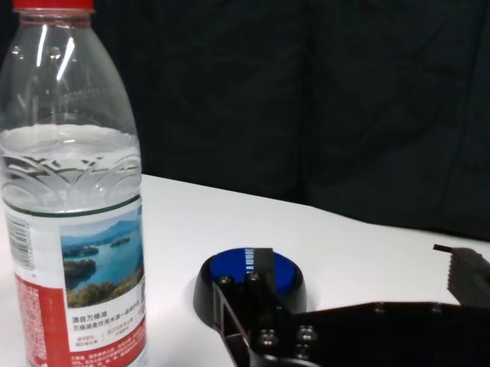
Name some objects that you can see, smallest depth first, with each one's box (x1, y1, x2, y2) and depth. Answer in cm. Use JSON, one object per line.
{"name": "plastic water bottle", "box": [0, 0, 148, 367], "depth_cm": 19.2}
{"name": "blue and black button", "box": [194, 248, 306, 327], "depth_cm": 33.7}
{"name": "black curtain", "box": [93, 0, 490, 239], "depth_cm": 50.6}

